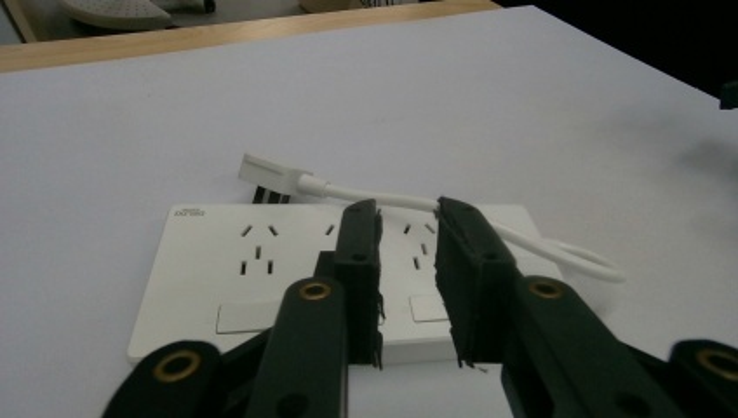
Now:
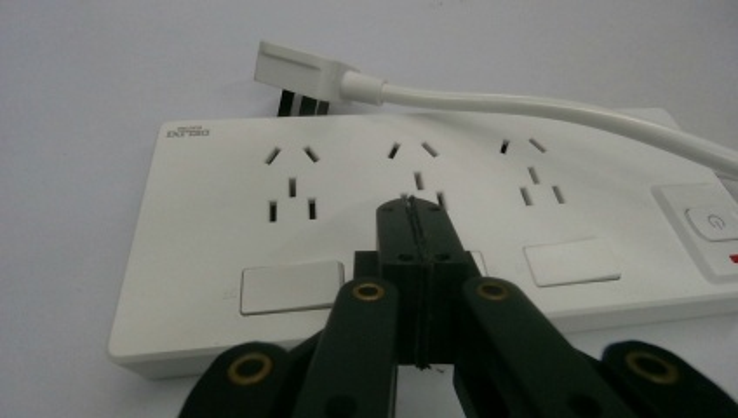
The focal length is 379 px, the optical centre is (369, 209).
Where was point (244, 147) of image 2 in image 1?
[227, 224]
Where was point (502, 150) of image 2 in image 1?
[405, 231]
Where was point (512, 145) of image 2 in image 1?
[412, 228]
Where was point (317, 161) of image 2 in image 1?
[277, 235]
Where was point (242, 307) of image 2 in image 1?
[217, 329]
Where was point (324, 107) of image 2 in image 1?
[286, 198]
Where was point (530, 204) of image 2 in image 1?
[418, 268]
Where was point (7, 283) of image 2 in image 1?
[47, 314]
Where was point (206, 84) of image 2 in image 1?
[202, 175]
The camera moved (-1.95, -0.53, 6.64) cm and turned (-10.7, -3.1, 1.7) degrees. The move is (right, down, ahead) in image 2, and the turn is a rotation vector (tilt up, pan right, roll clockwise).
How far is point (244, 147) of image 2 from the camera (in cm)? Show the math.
Same point in image 1: (227, 224)
Lens distortion: small
Without the rotation = (227, 224) rotated by (10.7, 3.1, -1.7) degrees = (248, 157)
Shift in y = 157 − 147 = 10 px
Pixels from centre = 157 − 209 = -52 px
Depth = (focal length × move down − pixels from centre × move ahead) / shift = (379 × (-0.53) − (-52) × 6.64) / 10 = (-200.87 − (-345.28)) / 10 = 144.41 / 10 = 14.4 cm
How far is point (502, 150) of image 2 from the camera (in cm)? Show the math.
Same point in image 1: (405, 231)
Lens distortion: small
Without the rotation = (405, 231) rotated by (10.7, 3.1, -1.7) degrees = (426, 158)
Shift in x = 426 − 502 = -76 px
Pixels from centre = 426 − 369 = 57 px
Depth = (focal length × move right − pixels from centre × move ahead) / shift = (379 × (-1.95) − 57 × 6.64) / (-76) = (-739.05 − 378.48) / (-76) = -1117.53 / (-76) = 14.7 cm
